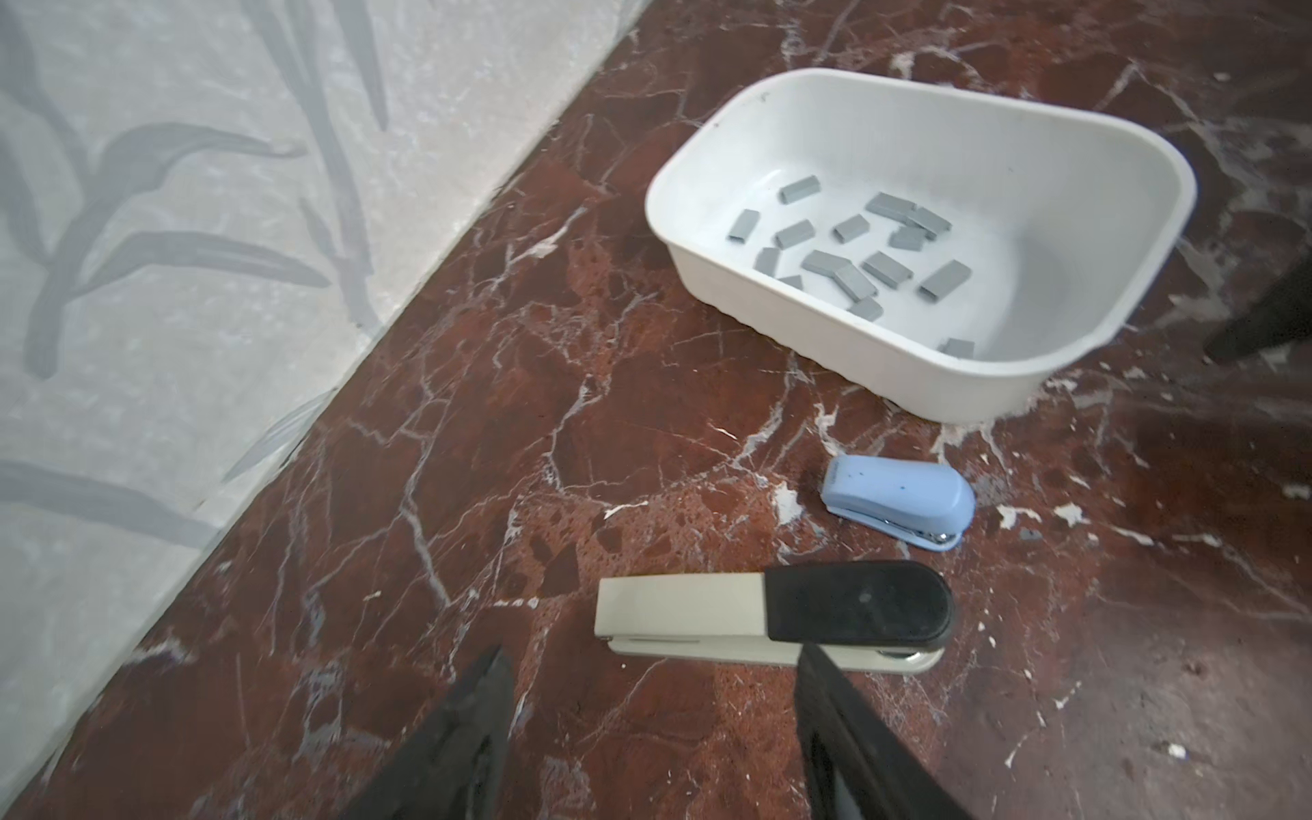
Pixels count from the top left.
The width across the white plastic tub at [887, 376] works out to 17cm.
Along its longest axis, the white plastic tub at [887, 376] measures 25cm.
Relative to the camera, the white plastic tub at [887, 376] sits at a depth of 24cm.
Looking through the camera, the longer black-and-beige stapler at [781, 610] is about 18cm away.
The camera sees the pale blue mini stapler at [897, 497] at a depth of 20cm.
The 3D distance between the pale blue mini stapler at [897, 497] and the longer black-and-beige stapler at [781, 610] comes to 7cm.
